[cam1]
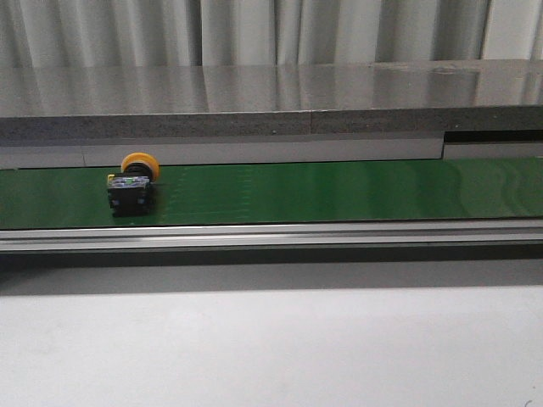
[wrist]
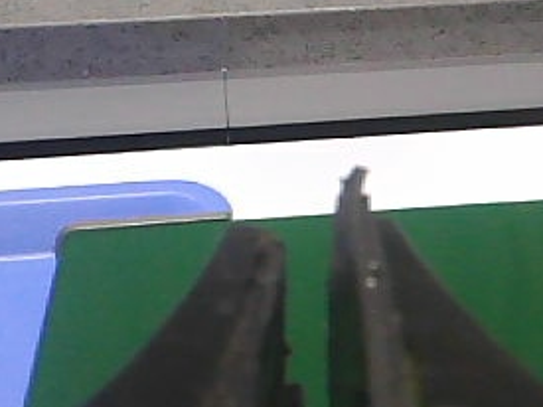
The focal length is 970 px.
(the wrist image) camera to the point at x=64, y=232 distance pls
About 45.4 centimetres
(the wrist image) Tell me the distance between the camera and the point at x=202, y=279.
About 10.3 centimetres
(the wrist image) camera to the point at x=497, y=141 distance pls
About 62.7 centimetres
